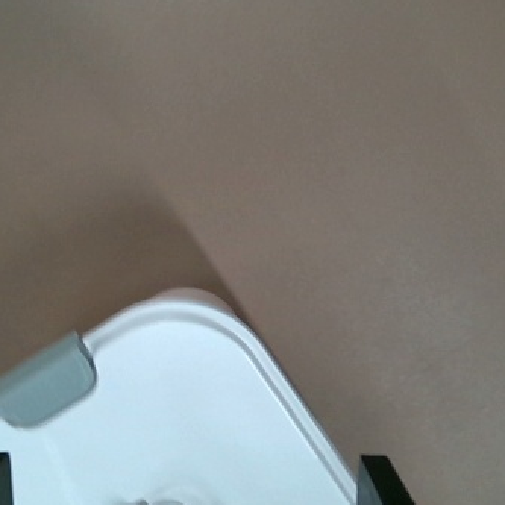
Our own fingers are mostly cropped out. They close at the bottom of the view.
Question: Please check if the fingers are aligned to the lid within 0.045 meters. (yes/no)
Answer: No

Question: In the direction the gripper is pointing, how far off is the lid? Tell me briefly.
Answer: I'd say 0.19 meters.

